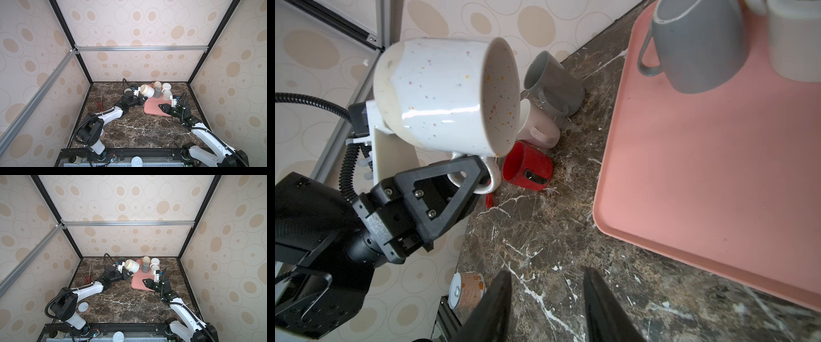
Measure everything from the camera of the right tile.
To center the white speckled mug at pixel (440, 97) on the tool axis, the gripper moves 71 mm to the left and 70 mm up.
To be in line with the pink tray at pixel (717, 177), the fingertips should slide 187 mm to the right.
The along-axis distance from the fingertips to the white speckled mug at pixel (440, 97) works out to 75 mm.
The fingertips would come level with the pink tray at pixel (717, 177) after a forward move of 117 mm.
